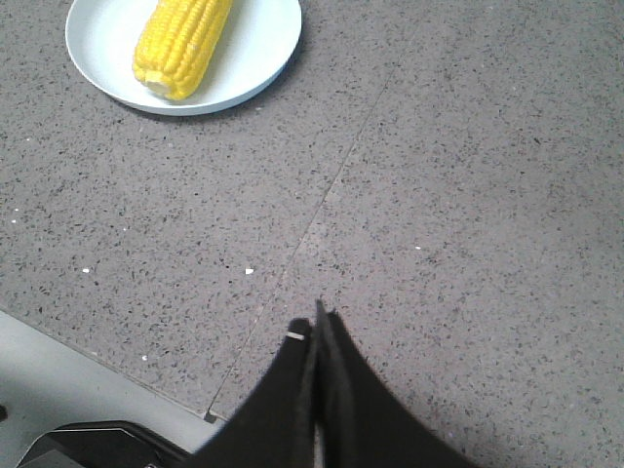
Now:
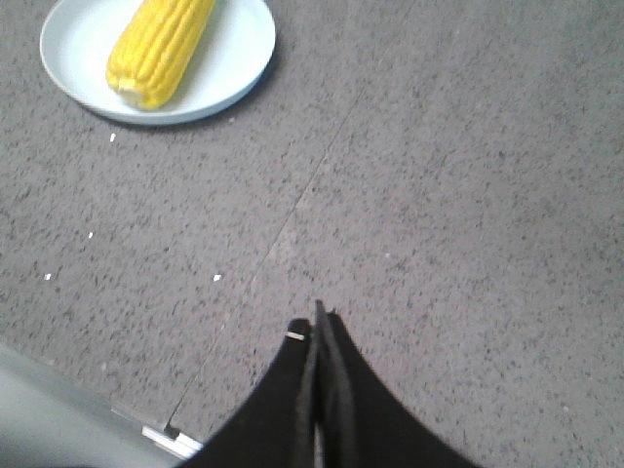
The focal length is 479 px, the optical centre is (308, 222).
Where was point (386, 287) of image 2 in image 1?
[417, 280]
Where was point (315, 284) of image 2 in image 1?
[345, 277]
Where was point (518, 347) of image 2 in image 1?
[550, 341]
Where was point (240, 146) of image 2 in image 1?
[268, 136]
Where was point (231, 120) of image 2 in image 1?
[258, 109]
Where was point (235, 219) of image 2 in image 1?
[265, 212]
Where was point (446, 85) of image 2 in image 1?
[478, 66]
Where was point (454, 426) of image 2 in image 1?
[484, 419]
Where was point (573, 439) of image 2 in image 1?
[603, 432]
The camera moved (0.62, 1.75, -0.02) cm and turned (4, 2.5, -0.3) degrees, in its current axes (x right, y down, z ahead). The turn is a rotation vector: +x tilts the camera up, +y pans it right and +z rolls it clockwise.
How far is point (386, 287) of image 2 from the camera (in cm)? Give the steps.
Same point in image 1: (417, 280)
Lens distortion: small
Corrected for the turn = (417, 280) rotated by (-4, -2.5, 0.3) degrees = (396, 314)
Disparity in y = 314 − 287 = 27 px
Pixels from centre = 314 − 222 = 92 px
Depth = (focal length × move down − pixels from centre × move ahead) ÷ disparity = (479 × 1.75 − 92 × (-0.02)) ÷ 27 = (838.25 − (-1.84)) ÷ 27 = 840.09 ÷ 27 = 31.1 cm
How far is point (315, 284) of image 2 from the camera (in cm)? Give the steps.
Same point in image 1: (345, 277)
Lens distortion: small
Corrected for the turn = (345, 277) rotated by (-4, -2.5, 0.3) degrees = (324, 311)
Disparity in y = 311 − 284 = 27 px
Pixels from centre = 311 − 222 = 89 px
Depth = (focal length × move down − pixels from centre × move ahead) ÷ disparity = (479 × 1.75 − 89 × (-0.02)) ÷ 27 = (838.25 − (-1.78)) ÷ 27 = 840.03 ÷ 27 = 31.1 cm
